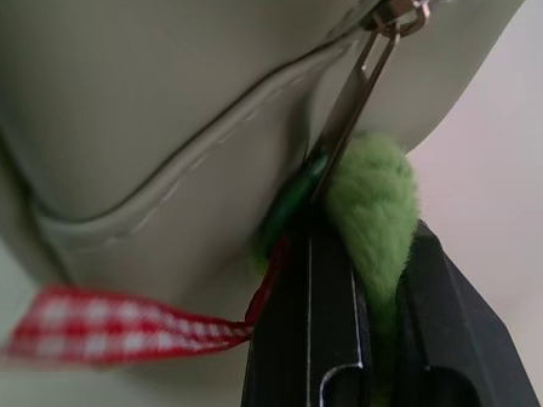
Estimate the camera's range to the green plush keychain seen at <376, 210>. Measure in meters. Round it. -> 0.07m.
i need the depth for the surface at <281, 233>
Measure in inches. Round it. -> 3in.
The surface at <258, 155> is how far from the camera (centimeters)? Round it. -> 7cm.
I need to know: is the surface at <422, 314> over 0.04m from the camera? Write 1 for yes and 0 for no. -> 1
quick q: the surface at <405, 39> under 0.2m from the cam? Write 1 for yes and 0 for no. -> 1
